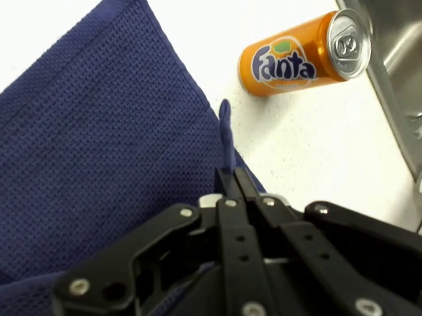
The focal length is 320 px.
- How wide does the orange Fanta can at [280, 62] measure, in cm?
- 5.2 cm.
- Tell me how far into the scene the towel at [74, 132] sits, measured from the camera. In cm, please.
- 24.9 cm.
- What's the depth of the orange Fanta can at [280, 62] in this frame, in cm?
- 27.9 cm.
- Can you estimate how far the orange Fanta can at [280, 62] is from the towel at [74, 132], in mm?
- 184 mm.
